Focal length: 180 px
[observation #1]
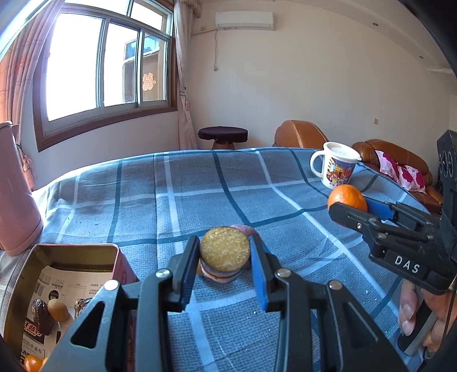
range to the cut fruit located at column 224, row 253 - 11 cm
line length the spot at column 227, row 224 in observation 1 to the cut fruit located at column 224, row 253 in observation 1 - 15 cm
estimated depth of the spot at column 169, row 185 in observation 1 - 32 cm
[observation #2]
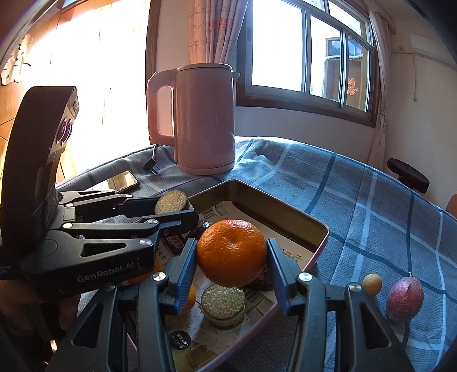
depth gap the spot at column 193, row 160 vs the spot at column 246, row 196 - 11 cm
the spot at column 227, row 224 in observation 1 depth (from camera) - 25 cm
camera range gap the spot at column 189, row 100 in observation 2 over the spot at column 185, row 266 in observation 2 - 21 cm
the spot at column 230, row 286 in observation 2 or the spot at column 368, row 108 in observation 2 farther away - the spot at column 368, row 108 in observation 2
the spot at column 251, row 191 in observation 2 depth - 23 cm
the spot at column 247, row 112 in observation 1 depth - 220 cm
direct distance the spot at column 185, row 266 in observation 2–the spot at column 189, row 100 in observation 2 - 31 cm
